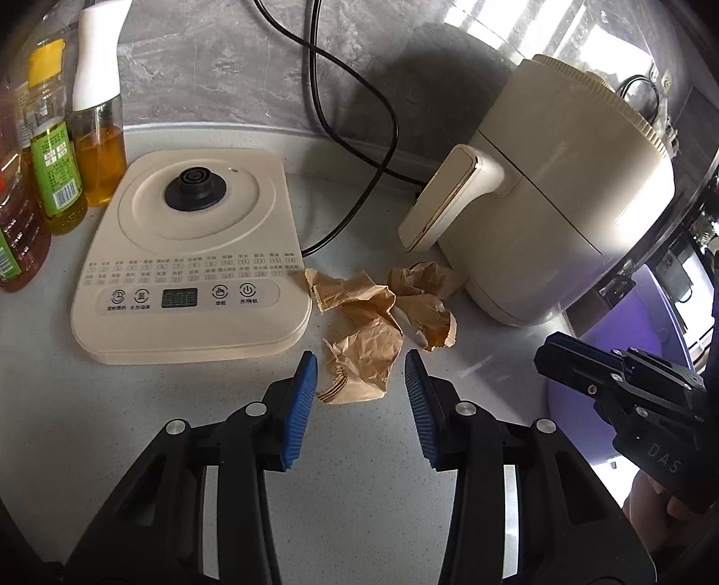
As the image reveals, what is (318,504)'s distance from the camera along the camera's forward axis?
0.123 meters

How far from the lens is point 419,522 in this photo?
0.426ft

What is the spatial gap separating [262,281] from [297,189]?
0.153 meters

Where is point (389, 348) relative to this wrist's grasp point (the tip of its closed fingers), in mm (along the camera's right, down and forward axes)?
(22, 7, 60)

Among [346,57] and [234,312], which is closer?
[234,312]

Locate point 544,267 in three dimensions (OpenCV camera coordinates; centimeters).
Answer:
(16.0, -1.8, 19.9)

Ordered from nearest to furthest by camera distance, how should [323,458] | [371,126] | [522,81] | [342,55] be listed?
[323,458] → [522,81] → [342,55] → [371,126]

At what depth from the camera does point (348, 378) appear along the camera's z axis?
15.6 centimetres

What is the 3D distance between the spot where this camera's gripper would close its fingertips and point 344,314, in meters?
0.077

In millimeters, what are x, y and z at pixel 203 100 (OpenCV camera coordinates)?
(-161, -196, 203)

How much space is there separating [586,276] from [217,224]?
322 mm

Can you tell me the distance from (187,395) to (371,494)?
0.417 ft

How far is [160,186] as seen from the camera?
184mm

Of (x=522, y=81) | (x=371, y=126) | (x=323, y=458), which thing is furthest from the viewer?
(x=371, y=126)

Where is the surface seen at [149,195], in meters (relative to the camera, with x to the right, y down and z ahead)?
(-0.177, -0.079, 0.175)

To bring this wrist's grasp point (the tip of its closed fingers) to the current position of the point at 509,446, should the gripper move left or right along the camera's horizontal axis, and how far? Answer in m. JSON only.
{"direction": "right", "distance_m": 0.044}

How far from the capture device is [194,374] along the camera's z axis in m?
0.143

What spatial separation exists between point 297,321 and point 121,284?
121 millimetres

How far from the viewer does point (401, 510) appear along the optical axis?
0.437 ft

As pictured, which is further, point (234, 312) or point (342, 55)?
point (342, 55)

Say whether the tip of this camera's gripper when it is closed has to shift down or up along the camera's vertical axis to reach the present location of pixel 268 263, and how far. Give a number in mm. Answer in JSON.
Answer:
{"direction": "up", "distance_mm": 52}

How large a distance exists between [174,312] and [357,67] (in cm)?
28.0

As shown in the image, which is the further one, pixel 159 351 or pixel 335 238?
pixel 335 238

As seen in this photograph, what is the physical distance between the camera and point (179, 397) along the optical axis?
0.131 m

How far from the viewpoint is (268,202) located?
21.5 centimetres

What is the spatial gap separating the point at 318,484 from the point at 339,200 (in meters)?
0.268

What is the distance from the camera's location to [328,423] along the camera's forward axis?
0.157 metres
